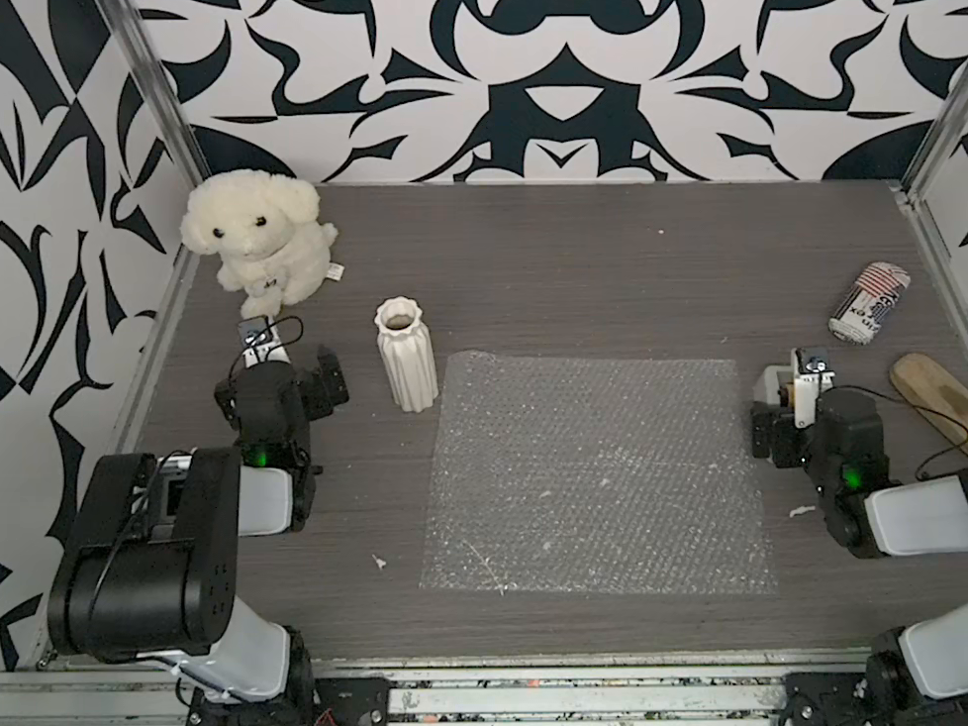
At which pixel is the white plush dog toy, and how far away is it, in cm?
(266, 236), 94.8 cm
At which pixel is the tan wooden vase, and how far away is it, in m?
(944, 401), 0.949 m
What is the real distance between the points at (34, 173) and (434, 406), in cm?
54.1
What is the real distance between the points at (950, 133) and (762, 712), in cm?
87.9
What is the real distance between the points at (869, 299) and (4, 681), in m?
1.132
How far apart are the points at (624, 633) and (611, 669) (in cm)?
3.8
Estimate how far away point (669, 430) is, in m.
0.955
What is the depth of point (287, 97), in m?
1.140
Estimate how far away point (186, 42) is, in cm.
105.8
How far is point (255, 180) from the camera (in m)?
0.943
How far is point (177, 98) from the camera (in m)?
1.134
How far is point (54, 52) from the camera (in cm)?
89.1
